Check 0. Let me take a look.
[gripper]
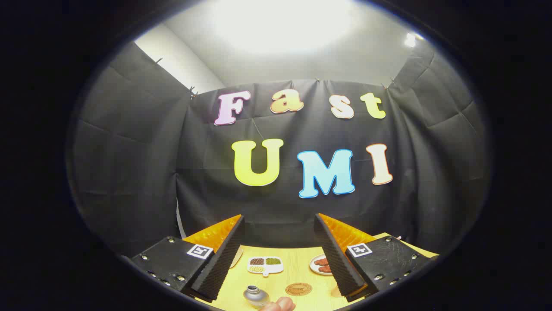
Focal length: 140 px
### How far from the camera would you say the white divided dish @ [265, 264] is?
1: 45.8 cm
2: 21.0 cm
1: 45.8 cm

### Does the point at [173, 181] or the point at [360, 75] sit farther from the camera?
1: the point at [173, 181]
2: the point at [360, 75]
2: the point at [360, 75]

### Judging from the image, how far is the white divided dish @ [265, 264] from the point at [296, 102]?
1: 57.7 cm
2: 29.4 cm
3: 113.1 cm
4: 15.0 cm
3: 113.1 cm

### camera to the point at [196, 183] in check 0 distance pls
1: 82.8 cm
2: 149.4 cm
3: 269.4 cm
1: 82.8 cm

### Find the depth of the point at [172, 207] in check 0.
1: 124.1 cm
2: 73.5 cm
2: 73.5 cm

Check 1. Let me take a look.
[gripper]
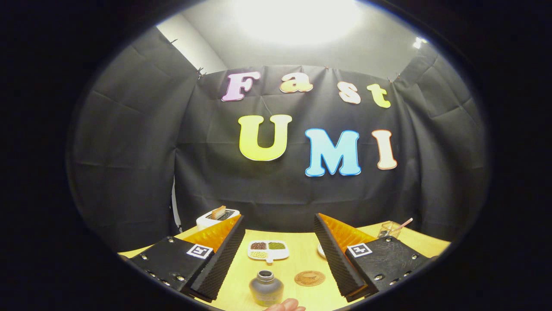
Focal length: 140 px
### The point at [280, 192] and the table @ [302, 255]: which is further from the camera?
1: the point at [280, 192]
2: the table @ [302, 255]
1: the point at [280, 192]

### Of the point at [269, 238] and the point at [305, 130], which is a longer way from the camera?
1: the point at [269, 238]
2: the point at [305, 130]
2: the point at [305, 130]

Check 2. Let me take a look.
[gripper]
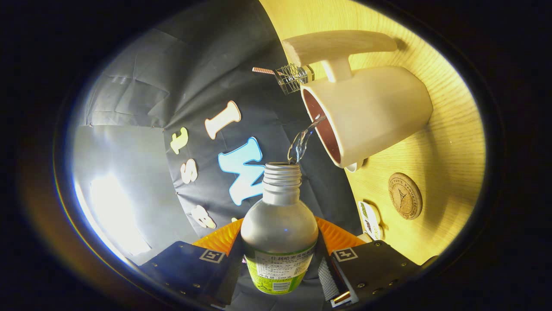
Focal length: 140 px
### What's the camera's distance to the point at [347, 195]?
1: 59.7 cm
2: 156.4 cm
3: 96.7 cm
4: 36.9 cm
1: 59.7 cm

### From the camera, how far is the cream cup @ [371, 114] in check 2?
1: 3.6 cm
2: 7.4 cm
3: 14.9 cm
2: 7.4 cm

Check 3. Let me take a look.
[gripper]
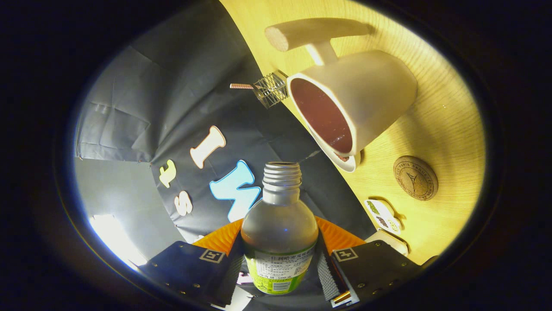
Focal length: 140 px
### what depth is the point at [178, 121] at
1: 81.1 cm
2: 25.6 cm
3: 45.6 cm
1: 81.1 cm

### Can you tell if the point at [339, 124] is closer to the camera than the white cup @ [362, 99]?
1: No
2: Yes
1: No

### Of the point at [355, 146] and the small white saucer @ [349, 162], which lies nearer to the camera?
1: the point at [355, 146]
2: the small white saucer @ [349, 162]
1: the point at [355, 146]

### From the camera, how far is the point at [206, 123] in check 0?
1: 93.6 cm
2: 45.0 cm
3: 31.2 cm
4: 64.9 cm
1: 93.6 cm

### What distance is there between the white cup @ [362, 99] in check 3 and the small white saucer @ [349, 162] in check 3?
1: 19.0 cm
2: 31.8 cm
2: 31.8 cm

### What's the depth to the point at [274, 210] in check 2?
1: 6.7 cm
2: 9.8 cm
2: 9.8 cm

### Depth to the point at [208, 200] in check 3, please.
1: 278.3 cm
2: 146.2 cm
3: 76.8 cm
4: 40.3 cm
3: 76.8 cm

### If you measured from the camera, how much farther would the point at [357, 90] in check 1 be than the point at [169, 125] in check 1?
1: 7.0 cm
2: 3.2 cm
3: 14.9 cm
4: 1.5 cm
3: 14.9 cm

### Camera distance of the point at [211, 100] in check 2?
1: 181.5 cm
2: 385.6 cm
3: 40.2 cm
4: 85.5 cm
4: 85.5 cm

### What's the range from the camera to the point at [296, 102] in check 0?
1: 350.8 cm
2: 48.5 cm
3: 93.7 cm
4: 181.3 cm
3: 93.7 cm

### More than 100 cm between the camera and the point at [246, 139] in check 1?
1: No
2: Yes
1: No

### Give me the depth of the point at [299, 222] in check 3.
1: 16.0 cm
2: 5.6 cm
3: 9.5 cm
3: 9.5 cm

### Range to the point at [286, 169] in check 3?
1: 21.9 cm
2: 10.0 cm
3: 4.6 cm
2: 10.0 cm

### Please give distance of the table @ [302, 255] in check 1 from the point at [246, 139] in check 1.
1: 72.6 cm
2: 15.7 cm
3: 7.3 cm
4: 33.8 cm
1: 72.6 cm

